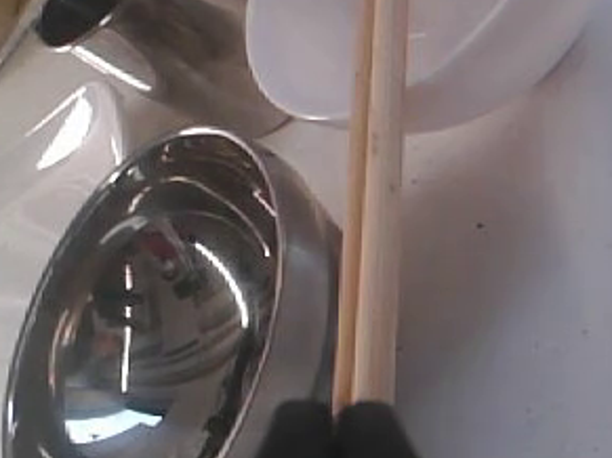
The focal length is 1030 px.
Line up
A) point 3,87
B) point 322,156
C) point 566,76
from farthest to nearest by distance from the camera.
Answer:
point 3,87 > point 322,156 > point 566,76

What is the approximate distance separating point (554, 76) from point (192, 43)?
0.142 metres

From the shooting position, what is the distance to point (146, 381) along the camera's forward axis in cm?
33.4

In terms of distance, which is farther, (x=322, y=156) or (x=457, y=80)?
(x=322, y=156)

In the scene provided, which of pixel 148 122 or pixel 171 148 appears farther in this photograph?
pixel 148 122

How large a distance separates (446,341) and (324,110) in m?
0.073

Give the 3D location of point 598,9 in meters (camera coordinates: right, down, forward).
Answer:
(0.084, -0.063, 0.300)

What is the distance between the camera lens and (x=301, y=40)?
31.6 centimetres

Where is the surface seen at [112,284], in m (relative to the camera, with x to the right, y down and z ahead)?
(-0.066, 0.019, 0.353)

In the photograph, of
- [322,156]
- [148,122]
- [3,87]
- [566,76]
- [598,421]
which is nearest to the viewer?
[598,421]

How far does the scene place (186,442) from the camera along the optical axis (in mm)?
312

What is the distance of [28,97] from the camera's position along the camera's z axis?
60.3cm

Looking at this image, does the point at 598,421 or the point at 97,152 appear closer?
the point at 598,421

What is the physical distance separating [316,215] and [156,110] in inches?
7.98

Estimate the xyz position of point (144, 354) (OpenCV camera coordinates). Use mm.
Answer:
(-53, 41, 340)

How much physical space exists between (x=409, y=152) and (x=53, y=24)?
170mm

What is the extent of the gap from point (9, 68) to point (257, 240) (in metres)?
0.380

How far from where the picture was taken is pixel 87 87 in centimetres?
49.7

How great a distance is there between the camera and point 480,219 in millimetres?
300

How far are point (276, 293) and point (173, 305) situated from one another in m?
0.090

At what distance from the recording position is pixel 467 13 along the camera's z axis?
323mm

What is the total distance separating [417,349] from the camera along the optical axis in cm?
29.1

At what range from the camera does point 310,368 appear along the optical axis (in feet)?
0.853
